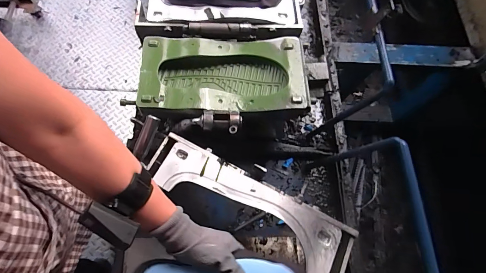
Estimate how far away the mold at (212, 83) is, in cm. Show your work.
Opposite edges: (138, 78), (307, 78)
True size ≈ 35.1 cm
Size in pixels = 307 - 138 = 169 px
Focal length ≈ 290 px
Depth = focal length · true size / size in pixels = 290 · 35.1 / 169 = 60.2 cm
